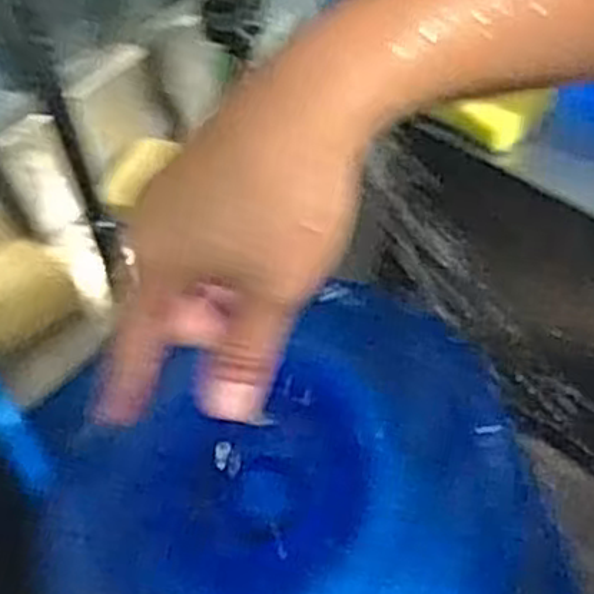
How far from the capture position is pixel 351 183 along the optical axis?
0.316m

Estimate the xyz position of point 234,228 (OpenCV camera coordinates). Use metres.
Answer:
(-0.019, -0.022, 0.318)

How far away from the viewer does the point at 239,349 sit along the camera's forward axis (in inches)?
13.51

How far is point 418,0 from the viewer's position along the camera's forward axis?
1.036 ft

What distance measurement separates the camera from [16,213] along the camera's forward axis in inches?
29.83

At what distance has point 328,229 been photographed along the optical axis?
12.53 inches

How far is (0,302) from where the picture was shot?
75.1cm

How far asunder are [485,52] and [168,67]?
0.512 m

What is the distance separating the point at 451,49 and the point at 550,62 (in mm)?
46

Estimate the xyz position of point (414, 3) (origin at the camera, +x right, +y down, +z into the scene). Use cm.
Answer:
(3.8, -9.4, 31.6)

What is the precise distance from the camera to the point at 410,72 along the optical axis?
0.309 meters

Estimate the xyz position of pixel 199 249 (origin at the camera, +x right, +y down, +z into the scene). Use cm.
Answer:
(-3.1, -1.5, 32.5)

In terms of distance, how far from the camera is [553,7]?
0.322 m

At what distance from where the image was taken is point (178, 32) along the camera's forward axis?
770 millimetres

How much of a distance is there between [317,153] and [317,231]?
26 millimetres

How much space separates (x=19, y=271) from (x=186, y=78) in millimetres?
200
